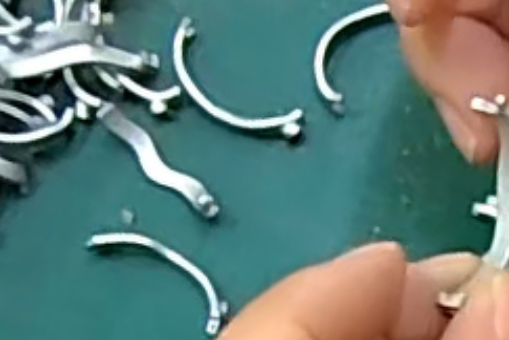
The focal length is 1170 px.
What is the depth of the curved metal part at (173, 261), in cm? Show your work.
Edges: (93, 234), (223, 328)
Actual size ≈ 3.3 cm
Size in the image = √((223 − 93)² + (328 − 234)²) = 160 px
Depth = focal length × actual size ÷ size in the image = 1170 × 3.3 ÷ 160 = 24.1 cm
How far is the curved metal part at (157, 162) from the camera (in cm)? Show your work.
Edges: (100, 108), (214, 219)
Actual size ≈ 3.3 cm
Size in the image = √((214 − 100)² + (219 − 108)²) = 159 px
Depth = focal length × actual size ÷ size in the image = 1170 × 3.3 ÷ 159 = 24.3 cm
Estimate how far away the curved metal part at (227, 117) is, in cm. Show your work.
Edges: (172, 38), (298, 139)
Actual size ≈ 3.5 cm
Size in the image = √((298 − 172)² + (139 − 38)²) = 161 px
Depth = focal length × actual size ÷ size in the image = 1170 × 3.5 ÷ 161 = 25.4 cm
